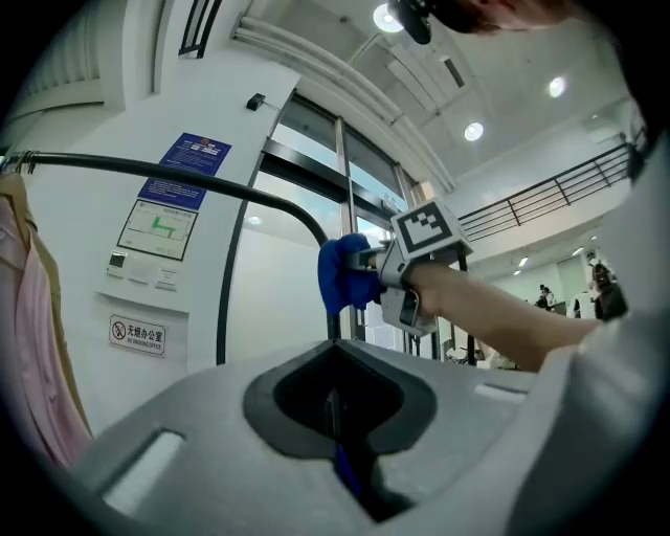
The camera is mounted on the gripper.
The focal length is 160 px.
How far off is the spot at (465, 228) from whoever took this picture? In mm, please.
3537 millimetres

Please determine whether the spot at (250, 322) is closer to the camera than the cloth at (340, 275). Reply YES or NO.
NO

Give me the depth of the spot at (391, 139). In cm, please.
258.2 centimetres

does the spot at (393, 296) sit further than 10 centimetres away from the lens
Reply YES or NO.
YES

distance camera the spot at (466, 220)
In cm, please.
352.9 centimetres

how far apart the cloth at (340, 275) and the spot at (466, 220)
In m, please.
5.008 metres

